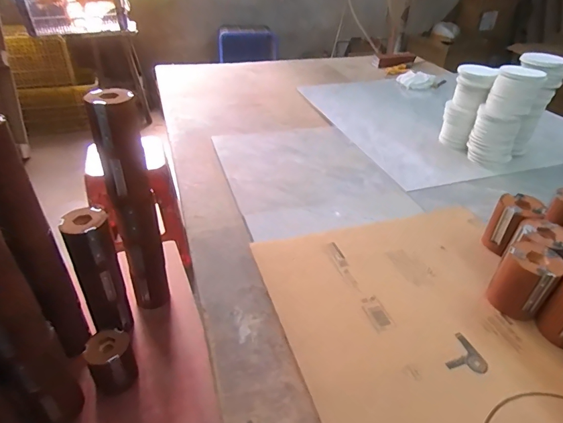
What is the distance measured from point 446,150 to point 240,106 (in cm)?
68.6

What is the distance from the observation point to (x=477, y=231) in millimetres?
783

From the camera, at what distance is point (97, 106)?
625mm

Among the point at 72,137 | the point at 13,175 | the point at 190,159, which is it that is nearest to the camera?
the point at 13,175

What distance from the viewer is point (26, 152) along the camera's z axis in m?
2.27

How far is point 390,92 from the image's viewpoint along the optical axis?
1447mm

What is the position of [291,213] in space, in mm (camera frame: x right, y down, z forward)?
(21, 4, 824)

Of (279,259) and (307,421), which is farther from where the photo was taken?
(279,259)

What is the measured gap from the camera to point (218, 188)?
91.7 centimetres

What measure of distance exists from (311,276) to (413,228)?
0.883 feet

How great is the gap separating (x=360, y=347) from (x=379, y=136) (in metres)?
0.75

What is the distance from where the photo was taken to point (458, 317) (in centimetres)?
60.5

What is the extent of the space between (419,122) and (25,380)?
117.3cm

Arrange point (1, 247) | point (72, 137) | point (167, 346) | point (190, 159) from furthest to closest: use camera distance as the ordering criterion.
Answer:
1. point (72, 137)
2. point (190, 159)
3. point (167, 346)
4. point (1, 247)

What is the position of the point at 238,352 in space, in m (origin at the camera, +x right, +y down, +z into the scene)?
(-0.062, 0.206, 0.557)

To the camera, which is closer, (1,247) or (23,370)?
(1,247)

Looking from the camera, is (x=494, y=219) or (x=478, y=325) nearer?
(x=478, y=325)

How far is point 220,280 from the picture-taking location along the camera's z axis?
2.189 ft

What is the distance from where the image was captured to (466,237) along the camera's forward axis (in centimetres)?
77.0

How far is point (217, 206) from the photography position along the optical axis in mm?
856

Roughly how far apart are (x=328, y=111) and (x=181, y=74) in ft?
2.06

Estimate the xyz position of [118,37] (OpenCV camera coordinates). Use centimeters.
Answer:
(-100.9, -108.0, 236.6)

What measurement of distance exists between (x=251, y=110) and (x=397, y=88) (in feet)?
1.98
